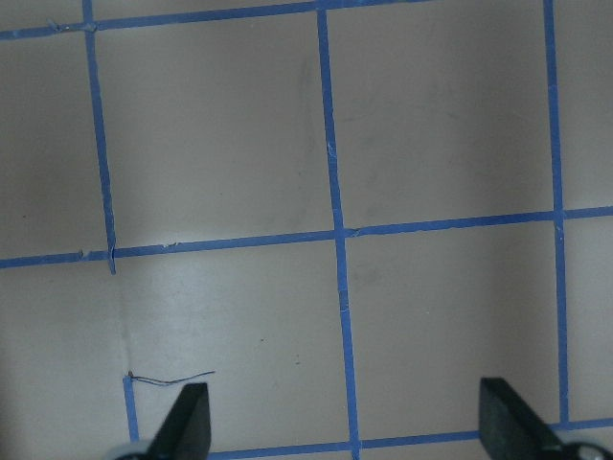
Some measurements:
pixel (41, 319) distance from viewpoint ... 490mm
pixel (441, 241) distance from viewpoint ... 483mm
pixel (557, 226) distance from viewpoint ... 482mm
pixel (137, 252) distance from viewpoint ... 484mm
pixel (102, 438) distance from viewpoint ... 502mm
